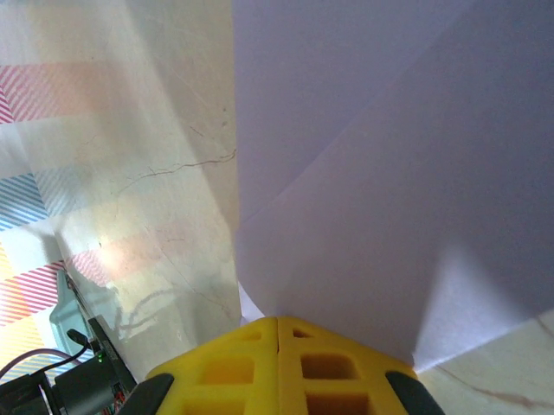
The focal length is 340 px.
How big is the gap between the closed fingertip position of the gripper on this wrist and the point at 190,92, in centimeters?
7.2

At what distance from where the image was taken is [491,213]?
0.149 feet

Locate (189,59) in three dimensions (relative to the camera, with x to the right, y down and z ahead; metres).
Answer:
(-0.022, -0.040, 0.090)

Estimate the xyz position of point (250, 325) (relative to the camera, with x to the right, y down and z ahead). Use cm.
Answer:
(-0.6, 2.9, 8.5)

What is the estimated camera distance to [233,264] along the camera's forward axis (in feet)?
0.351

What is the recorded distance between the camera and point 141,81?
0.117 meters

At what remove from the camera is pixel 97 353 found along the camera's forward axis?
1.427 ft

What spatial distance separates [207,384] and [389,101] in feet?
0.195

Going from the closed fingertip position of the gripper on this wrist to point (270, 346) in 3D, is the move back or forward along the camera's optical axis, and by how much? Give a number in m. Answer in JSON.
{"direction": "back", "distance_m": 0.019}

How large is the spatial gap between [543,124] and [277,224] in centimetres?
5.5

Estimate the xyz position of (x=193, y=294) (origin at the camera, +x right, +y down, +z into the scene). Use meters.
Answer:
(-0.033, 0.036, 0.143)

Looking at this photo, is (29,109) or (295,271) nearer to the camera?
(295,271)

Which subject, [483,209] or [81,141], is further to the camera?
[81,141]

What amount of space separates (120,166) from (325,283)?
0.131 metres

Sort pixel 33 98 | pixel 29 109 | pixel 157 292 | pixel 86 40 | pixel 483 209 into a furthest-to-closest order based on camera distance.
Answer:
pixel 29 109, pixel 33 98, pixel 157 292, pixel 86 40, pixel 483 209

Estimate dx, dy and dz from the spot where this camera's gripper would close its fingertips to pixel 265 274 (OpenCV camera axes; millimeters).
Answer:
(-4, -17, 1)

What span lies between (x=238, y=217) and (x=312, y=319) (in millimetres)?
34

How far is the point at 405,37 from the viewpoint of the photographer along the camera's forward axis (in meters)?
0.047

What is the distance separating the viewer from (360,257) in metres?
0.066

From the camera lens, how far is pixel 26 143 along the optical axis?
476 mm

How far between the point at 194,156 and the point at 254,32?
0.046m

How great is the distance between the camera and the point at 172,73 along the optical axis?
9.9 cm

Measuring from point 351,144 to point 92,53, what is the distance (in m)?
0.140

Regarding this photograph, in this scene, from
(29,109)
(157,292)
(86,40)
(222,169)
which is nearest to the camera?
(222,169)

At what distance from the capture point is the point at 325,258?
2.88 inches

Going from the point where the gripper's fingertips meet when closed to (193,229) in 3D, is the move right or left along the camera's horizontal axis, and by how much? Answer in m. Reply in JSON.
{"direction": "left", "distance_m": 0.030}

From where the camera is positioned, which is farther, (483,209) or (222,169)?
(222,169)
